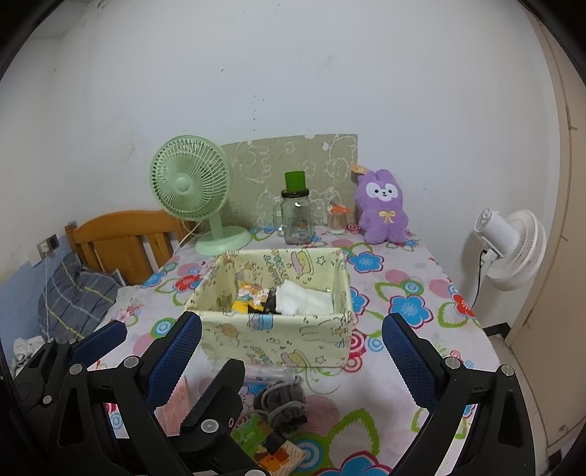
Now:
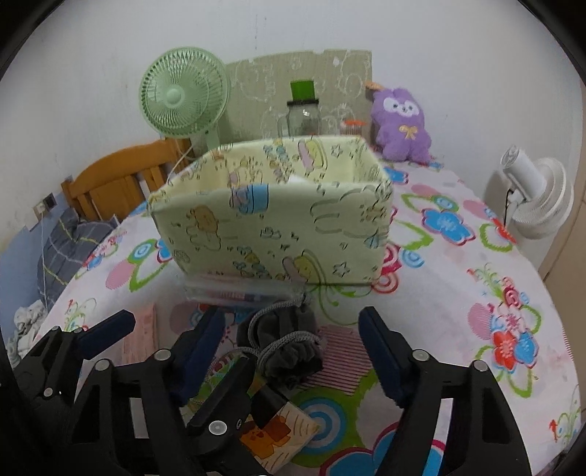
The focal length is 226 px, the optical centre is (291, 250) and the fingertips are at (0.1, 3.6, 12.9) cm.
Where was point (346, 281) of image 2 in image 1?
[324, 365]
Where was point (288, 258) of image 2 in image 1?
[284, 353]
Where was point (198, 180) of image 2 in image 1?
[214, 285]
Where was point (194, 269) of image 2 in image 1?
[217, 355]
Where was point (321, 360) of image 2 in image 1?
[306, 417]
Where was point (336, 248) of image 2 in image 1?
[316, 348]
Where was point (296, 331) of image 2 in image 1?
[291, 401]
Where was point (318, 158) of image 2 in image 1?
[306, 266]
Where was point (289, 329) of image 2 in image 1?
[286, 400]
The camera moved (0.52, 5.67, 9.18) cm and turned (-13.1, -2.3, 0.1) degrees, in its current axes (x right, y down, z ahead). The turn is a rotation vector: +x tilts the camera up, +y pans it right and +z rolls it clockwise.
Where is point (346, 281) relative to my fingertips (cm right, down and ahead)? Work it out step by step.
Match in image 1: (324, 365)
Lens distortion: too large to triangulate
Depth by eye ~ 18.8 cm
Right of the camera = (x - centre x) * depth / focal length = (346 - 291) * 18.8 / 226 = 4.6 cm
Down from the camera = (y - centre y) * depth / focal length = (281 - 250) * 18.8 / 226 = 2.6 cm
From the fingertips = (right, down, depth) - fingertips = (4.6, 2.6, 18.8) - (0.1, 3.6, 12.9) = (4.5, -1.0, 5.9) cm
Would the fingertips close on that exact spot? no
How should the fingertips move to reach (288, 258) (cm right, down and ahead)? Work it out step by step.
Match in image 1: (284, 353)
Lens distortion: too large to triangulate
Depth by eye ~ 18.0 cm
Right of the camera = (x - centre x) * depth / focal length = (288 - 291) * 18.0 / 226 = -0.2 cm
Down from the camera = (y - centre y) * depth / focal length = (258 - 250) * 18.0 / 226 = 0.6 cm
From the fingertips = (right, down, depth) - fingertips = (-0.2, 0.6, 18.0) - (0.1, 3.6, 12.9) = (-0.3, -3.0, 5.1) cm
Would the fingertips close on that exact spot? no
